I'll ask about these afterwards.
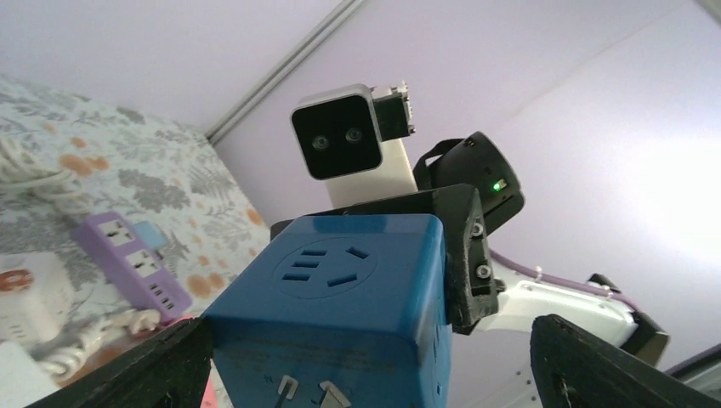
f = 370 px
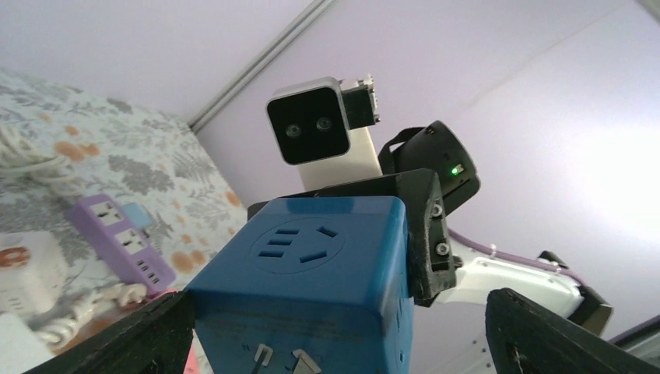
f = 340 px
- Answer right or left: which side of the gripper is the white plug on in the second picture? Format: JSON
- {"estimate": "left"}
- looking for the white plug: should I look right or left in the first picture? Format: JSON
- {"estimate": "left"}
